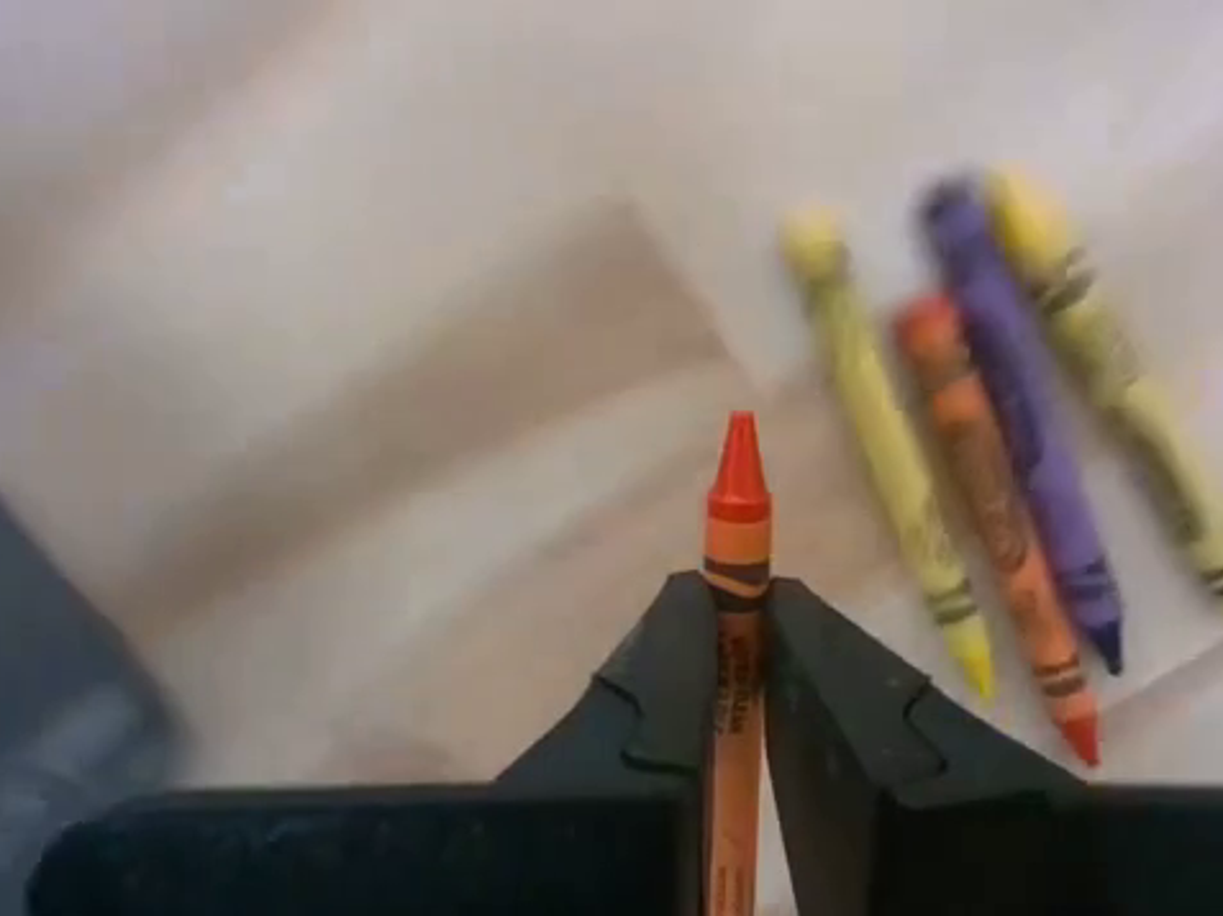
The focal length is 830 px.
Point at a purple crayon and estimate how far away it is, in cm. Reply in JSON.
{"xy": [1006, 345], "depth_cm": 13.7}
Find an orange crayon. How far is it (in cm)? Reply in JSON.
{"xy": [926, 324], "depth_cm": 13.8}
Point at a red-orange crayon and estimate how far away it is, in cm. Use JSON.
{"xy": [739, 499], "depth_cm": 9.6}
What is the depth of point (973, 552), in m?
0.15
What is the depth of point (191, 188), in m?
0.14
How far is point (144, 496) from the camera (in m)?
0.15
